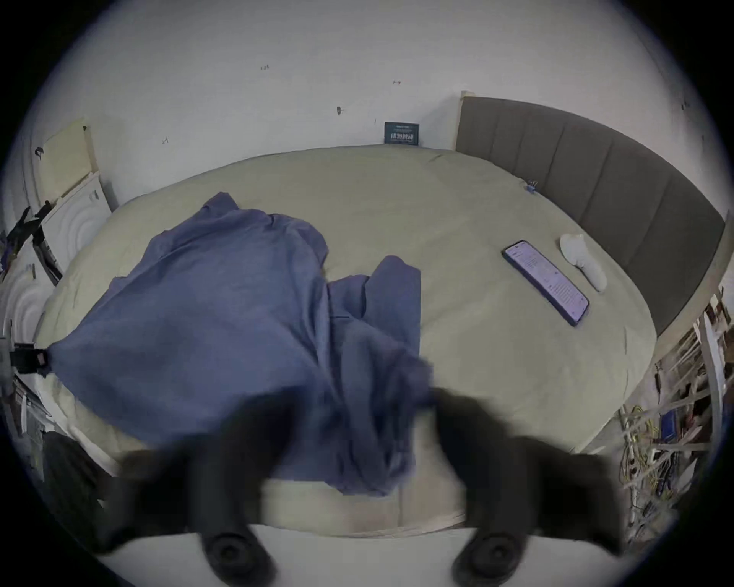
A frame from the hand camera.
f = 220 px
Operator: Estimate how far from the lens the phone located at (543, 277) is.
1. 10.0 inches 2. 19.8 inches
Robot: 1
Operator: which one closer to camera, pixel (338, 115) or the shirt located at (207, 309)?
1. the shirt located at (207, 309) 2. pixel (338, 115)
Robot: 1
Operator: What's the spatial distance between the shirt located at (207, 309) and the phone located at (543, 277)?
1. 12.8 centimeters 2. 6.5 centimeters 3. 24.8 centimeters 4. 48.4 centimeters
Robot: 4
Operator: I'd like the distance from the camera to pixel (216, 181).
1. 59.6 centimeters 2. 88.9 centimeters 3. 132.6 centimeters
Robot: 1
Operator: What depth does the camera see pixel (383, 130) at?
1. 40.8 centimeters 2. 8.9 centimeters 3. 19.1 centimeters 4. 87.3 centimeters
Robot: 4
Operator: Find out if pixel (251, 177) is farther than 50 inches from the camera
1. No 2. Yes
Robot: 1
